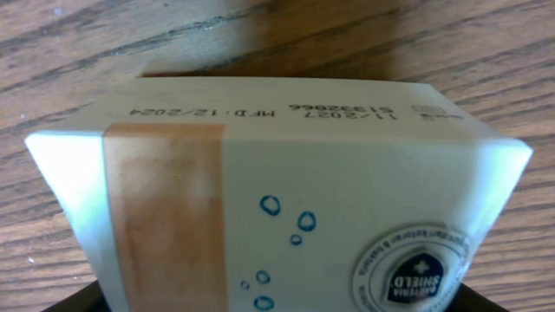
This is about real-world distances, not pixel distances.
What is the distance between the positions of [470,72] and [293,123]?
0.056m

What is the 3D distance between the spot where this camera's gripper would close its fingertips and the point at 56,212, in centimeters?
7.8

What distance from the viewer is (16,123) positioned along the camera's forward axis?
82 millimetres

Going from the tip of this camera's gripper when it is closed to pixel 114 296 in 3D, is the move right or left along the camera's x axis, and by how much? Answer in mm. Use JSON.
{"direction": "left", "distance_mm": 33}

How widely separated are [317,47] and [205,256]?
0.180 ft

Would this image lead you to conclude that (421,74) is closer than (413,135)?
No

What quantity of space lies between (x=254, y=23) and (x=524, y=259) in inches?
4.97

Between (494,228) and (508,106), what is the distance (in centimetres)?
4.5

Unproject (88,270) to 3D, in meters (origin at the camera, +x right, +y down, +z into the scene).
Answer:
(-0.076, 0.047, 0.113)

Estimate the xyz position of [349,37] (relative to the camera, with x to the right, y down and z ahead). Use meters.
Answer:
(0.019, -0.029, 0.069)

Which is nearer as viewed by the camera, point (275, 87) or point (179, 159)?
point (179, 159)

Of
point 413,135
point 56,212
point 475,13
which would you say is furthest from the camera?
point 56,212

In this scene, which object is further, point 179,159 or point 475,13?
point 475,13

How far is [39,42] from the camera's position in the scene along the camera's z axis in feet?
0.233

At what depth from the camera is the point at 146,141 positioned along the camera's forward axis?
0.145 feet

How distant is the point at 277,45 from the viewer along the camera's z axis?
0.071 m

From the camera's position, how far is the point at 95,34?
0.070m

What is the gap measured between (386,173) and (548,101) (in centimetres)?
6.7

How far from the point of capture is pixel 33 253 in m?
0.108

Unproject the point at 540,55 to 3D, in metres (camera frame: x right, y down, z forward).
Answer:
(0.067, -0.025, 0.070)

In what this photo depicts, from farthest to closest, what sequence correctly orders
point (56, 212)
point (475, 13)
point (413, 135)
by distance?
point (56, 212), point (475, 13), point (413, 135)

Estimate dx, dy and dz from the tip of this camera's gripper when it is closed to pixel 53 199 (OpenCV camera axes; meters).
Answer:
(-0.076, -0.019, 0.001)

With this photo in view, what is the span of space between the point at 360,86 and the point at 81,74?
73mm

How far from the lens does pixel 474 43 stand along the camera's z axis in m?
0.069

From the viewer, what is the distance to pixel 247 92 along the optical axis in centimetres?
6.3

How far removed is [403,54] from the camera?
7.1 cm
